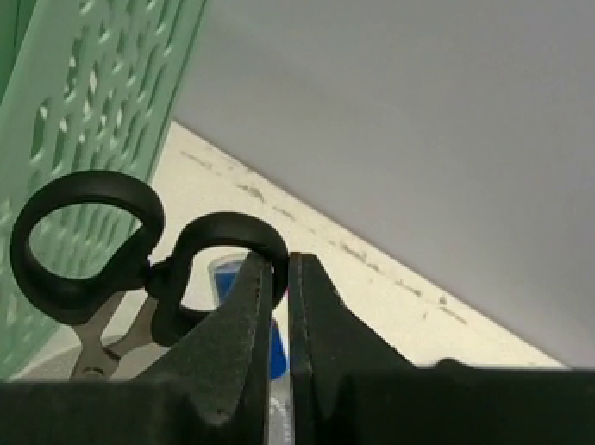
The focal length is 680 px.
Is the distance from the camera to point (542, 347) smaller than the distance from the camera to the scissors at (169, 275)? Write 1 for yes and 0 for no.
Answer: 0
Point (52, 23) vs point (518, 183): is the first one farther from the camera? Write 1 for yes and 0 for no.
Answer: 0
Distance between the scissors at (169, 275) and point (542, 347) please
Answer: 33.7 cm
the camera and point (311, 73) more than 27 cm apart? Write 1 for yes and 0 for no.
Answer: 1
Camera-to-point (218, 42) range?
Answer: 39.2 cm
